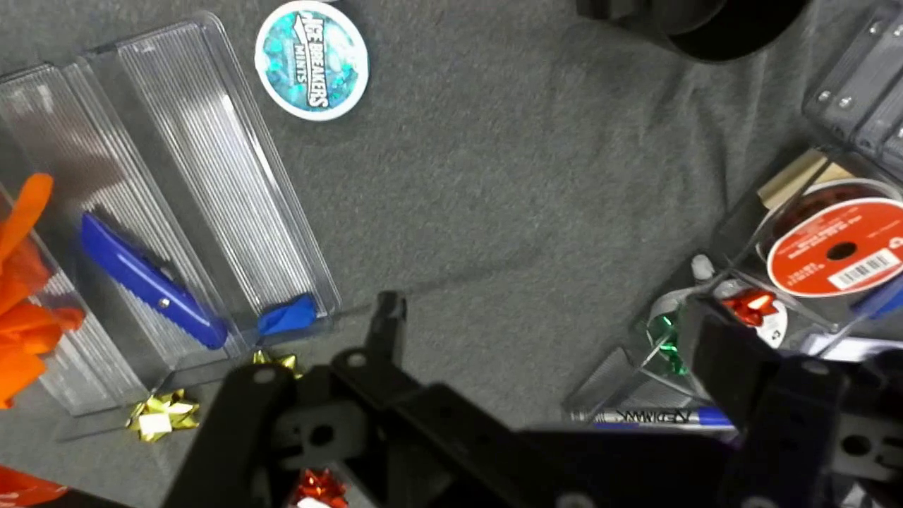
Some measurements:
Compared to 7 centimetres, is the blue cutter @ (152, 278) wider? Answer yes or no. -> No
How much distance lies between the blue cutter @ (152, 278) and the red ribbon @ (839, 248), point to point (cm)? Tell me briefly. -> I'd say 54.4 centimetres.
